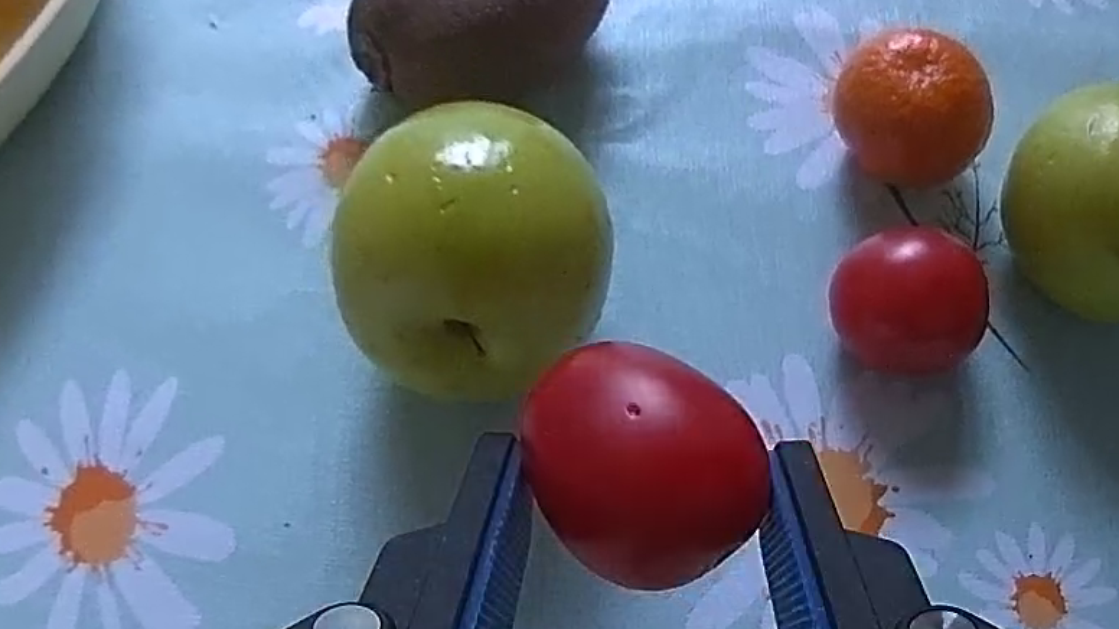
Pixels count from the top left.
Which side of the kiwi, right or left, should a spoon go if it must sit between the kiwi and the small tomato located at x=907, y=300 in the picture? right
Which of the mandarin located at x=910, y=106 or the small tomato located at x=907, y=300 has the larger y coordinate if y increases upward in the image? the mandarin
If y increases upward from the bottom of the image, is the y of the small tomato located at x=907, y=300 minus the y of the kiwi negative or positive? negative
If a robot cleared objects in order of distance from the camera, farthest first, would the kiwi be cleared before the red tomato located at x=643, y=462? yes
To make the small tomato located at x=907, y=300's bounding box enclose the kiwi as well, do you extend it on the left or right side? left
If the mandarin located at x=910, y=106 is tapped gently on its left side as the camera sees it, so it shifts a bit, are the red tomato located at x=643, y=462 and the mandarin located at x=910, y=106 closer together or further apart afterwards? further apart
